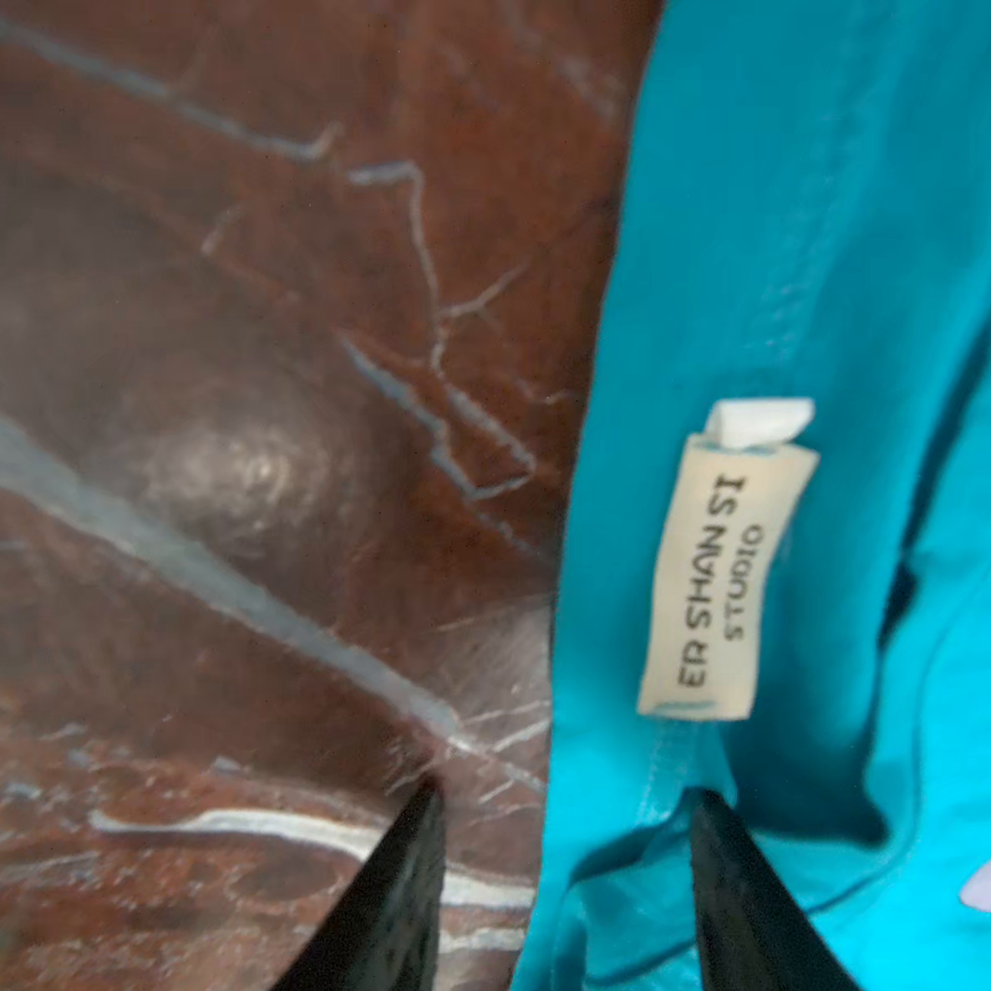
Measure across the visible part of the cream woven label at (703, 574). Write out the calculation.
Real size ≈ 1.5 cm
Edges: (656, 563), (763, 590)
Size in the image = √((763 - 656)² + (590 - 563)²) = 110 px
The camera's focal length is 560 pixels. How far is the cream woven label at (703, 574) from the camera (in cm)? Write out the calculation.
Depth = focal length · real size / size in the image = 560 · 1.5 / 110 = 7.6 cm
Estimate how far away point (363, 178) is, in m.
0.052
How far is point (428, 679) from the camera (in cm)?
8.2
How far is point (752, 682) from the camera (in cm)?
8.4
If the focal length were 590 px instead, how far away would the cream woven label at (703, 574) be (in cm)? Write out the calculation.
Depth = focal length · real size / size in the image = 590 · 1.5 / 110 = 8.0 cm
